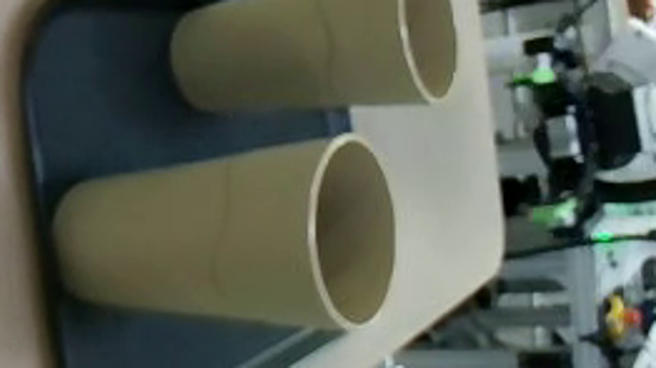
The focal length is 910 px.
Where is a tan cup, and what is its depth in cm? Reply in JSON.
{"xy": [276, 236], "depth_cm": 36.5}
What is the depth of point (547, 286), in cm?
240.8
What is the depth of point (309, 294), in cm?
36.4
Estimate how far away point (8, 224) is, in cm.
43.2
